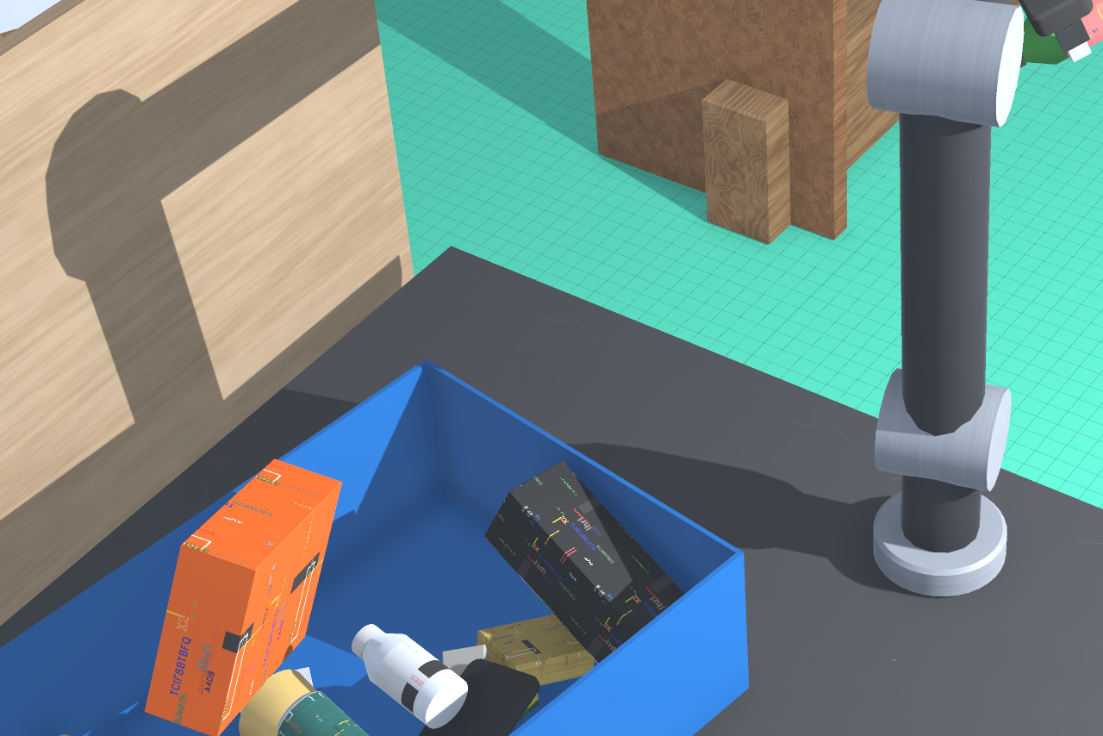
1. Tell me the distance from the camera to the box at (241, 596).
1.96 m
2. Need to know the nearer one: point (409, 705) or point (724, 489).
point (409, 705)
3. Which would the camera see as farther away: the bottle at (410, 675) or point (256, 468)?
point (256, 468)
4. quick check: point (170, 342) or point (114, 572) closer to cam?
point (114, 572)
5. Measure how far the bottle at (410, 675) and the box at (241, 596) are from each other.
0.18 m
